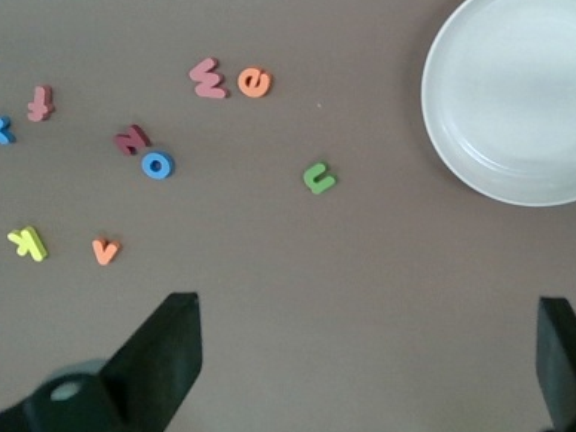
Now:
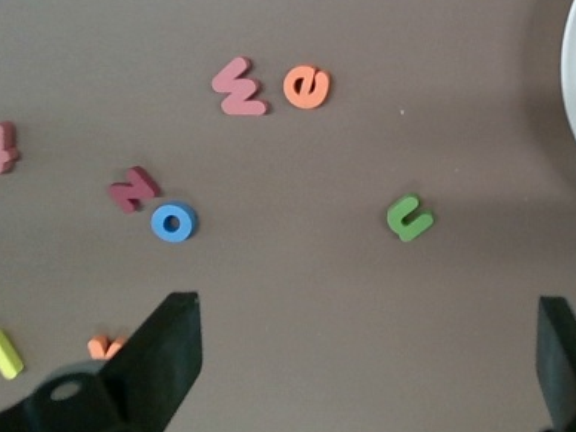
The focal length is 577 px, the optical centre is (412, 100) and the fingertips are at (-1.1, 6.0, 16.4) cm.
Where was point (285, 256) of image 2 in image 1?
[233, 195]
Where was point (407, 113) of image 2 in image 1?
[322, 107]
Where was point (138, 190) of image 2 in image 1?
[134, 141]
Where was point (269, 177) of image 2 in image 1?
[225, 141]
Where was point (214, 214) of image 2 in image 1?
[186, 162]
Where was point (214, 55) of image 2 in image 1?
[192, 54]
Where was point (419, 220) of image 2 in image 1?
[325, 180]
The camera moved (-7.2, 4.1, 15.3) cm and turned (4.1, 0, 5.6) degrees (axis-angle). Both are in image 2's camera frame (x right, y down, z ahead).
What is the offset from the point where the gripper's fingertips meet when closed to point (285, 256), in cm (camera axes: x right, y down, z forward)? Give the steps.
In image 1: (233, 195)
Lens distortion: small
Without the rotation = (233, 195) rotated by (-4.1, 0, -5.6) degrees = (243, 255)
Parallax in x = 243 − 285 = -42 px
Pixels from centre = 243 − 412 = -169 px
Depth = (focal length × move right − pixels from centre × move ahead) ÷ parallax = (577 × (-7.2) − (-169) × 15.3) ÷ (-42) = (-4154.4 − (-2585.7)) ÷ (-42) = -1568.7 ÷ (-42) = 37.4 cm
Right of the camera = (x − centre x) × depth ÷ focal length = (285 − 412) × 37.4 ÷ 577 = -8.2 cm
Down from the camera = (y − centre y) × depth ÷ focal length = (256 − 100) × 37.4 ÷ 577 = 10.1 cm
From the fingertips = (right, down, depth) − fingertips = (-8.2, 10.1, 37.4) − (-1.1, 6.0, 16.4) = (-7.1, 4.1, 21.0) cm
Between the fingers? no
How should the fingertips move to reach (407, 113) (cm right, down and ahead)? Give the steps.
In image 1: (322, 107)
Lens distortion: small
Without the rotation = (322, 107) rotated by (-4.1, 0, -5.6) degrees = (325, 157)
Parallax in x = 325 − 407 = -82 px
Pixels from centre = 325 − 412 = -87 px
Depth = (focal length × move right − pixels from centre × move ahead) ÷ parallax = (577 × (-7.2) − (-87) × 15.3) ÷ (-82) = (-4154.4 − (-1331.1)) ÷ (-82) = -2823.3 ÷ (-82) = 34.4 cm
Right of the camera = (x − centre x) × depth ÷ focal length = (407 − 412) × 34.4 ÷ 577 = -0.3 cm
Down from the camera = (y − centre y) × depth ÷ focal length = (113 − 100) × 34.4 ÷ 577 = 0.8 cm
From the fingertips = (right, down, depth) − fingertips = (-0.3, 0.8, 34.4) − (-1.1, 6.0, 16.4) = (0.8, -5.2, 18.0) cm
Between the fingers? no
